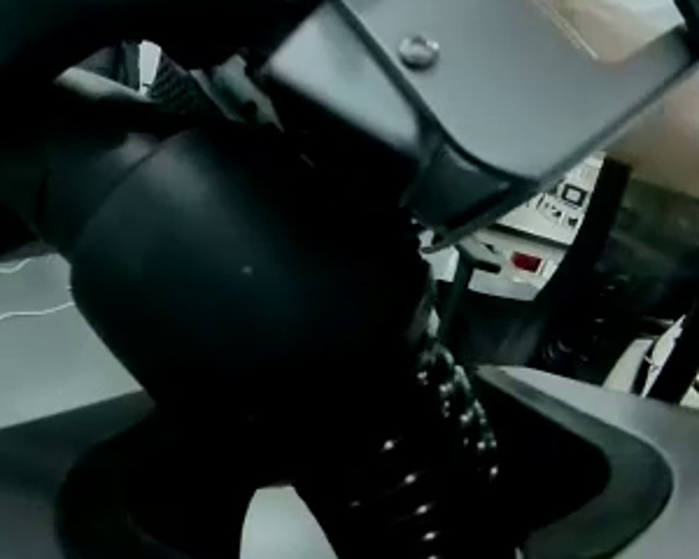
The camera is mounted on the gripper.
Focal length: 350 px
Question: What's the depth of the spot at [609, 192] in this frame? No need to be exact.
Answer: approx. 502 mm

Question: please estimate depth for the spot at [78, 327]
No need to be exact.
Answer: approx. 1163 mm

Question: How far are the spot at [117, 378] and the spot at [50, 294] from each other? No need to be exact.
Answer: approx. 544 mm

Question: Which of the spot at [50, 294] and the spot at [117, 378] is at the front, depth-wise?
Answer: the spot at [117, 378]

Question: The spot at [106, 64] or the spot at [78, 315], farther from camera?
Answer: the spot at [106, 64]

